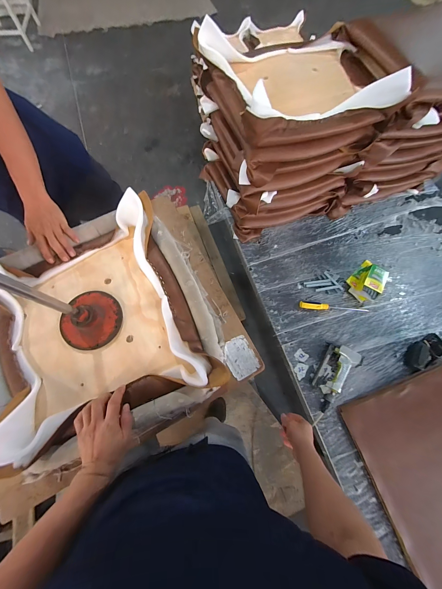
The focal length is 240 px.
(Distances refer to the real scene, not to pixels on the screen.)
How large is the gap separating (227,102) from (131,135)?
6.028ft

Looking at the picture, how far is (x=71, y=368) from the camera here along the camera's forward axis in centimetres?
55.5

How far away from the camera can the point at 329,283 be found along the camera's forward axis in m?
0.998

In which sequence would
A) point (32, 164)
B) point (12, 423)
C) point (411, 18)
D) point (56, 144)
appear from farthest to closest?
1. point (411, 18)
2. point (56, 144)
3. point (32, 164)
4. point (12, 423)

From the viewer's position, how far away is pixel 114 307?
0.591 m

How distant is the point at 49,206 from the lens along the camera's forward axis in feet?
2.013

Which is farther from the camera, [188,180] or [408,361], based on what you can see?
[188,180]

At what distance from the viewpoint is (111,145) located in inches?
85.62

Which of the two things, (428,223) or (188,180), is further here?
(188,180)

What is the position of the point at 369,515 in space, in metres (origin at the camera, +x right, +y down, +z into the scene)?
(0.468, 0.699, 0.747)

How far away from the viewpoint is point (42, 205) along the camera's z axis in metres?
0.603

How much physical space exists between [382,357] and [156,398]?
84.5cm

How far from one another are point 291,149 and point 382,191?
639 millimetres

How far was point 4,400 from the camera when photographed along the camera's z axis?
525 mm

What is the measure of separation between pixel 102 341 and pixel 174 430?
2.576 ft

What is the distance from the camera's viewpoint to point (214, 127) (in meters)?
0.945

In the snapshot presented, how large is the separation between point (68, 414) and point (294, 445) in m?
0.548

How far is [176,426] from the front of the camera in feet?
3.740

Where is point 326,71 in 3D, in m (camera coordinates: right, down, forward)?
(0.350, -0.736, 0.781)

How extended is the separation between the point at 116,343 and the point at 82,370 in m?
0.094

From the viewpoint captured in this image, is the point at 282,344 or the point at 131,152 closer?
the point at 282,344

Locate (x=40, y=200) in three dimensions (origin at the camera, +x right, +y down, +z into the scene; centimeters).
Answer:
(-45.6, -23.7, 59.8)

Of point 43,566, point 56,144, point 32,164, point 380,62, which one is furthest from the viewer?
point 380,62
